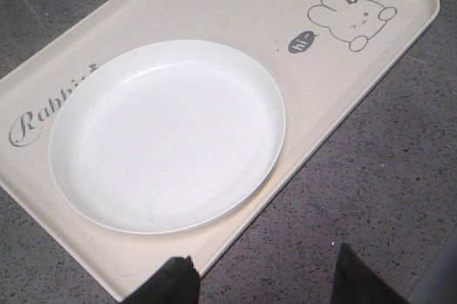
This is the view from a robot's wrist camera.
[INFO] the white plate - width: 18.3cm.
